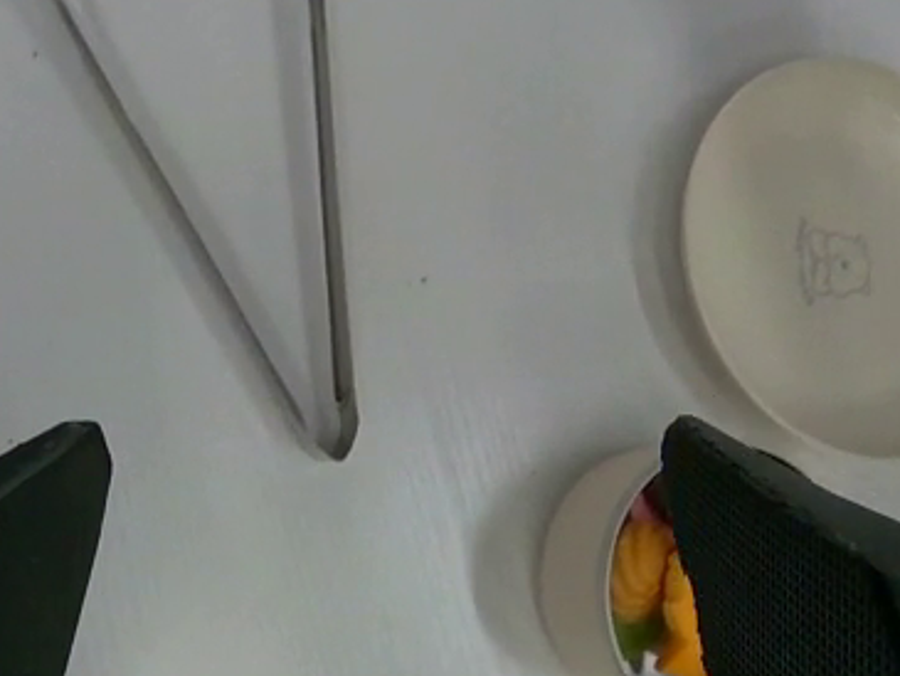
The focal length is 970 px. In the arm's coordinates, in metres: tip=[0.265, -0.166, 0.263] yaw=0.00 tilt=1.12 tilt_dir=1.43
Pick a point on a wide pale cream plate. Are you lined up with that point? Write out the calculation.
Wide pale cream plate: at (854, 245)
Going straight down, the gripper lands at: (208, 504)
Offset right in the image: about 0.316 m
Offset up in the image: about 0.130 m
Image right, in the arm's axes = (cos(yaw), sin(yaw)) = (cos(0.00), sin(0.00)) = (1.000, 0.000)
Image up, in the arm's axes = (-sin(yaw), cos(yaw)) = (0.000, 1.000)
Move = offset right * image right + offset up * image up = 0.316 * (1.000, 0.000) + 0.130 * (0.000, 1.000) = (0.316, 0.130) m
Target = tip + move = (0.265, -0.166) + (0.316, 0.130) = (0.581, -0.036) m
Length of the move = sqrt(0.316^2 + 0.130^2) = 0.342 m
Lined up (within 0.02 m)? 0.342 >= 0.02, so no
